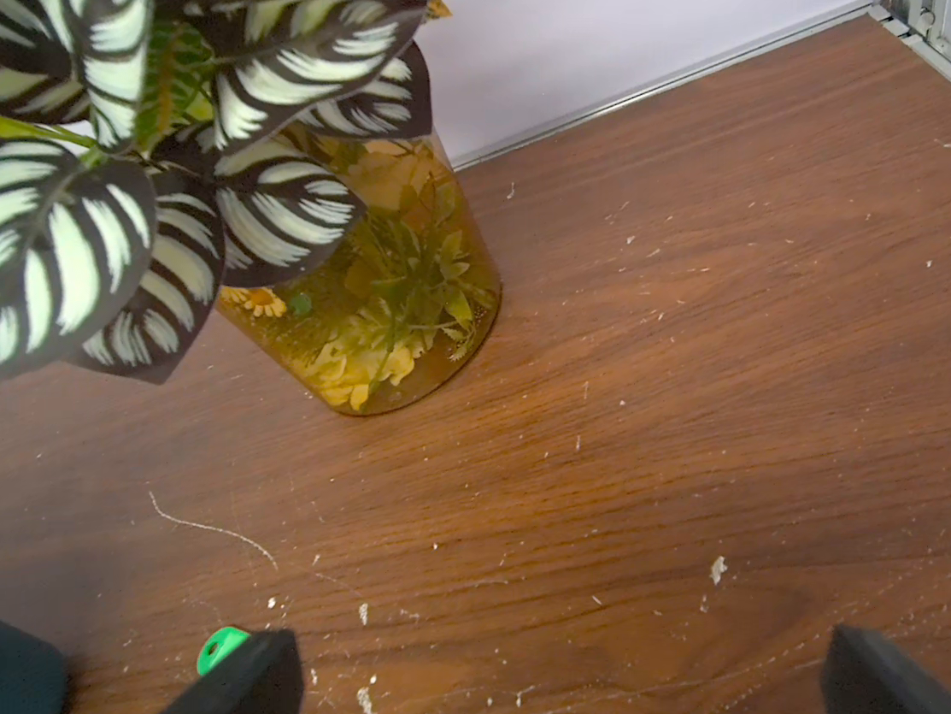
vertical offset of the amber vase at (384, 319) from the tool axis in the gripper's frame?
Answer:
down: 4.5cm
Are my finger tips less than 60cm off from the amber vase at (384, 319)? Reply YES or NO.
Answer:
YES
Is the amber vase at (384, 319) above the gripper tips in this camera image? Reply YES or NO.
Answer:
YES
